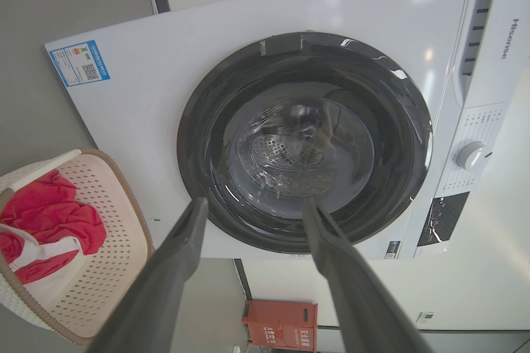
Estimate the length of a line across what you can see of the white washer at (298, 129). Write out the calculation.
Real span ~ 80.6 cm
Edges: (89, 129), (498, 129)
Span in pixels = 498 - 89 = 409 px
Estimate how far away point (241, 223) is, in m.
0.587
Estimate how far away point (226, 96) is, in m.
0.412
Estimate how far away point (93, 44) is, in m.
0.419
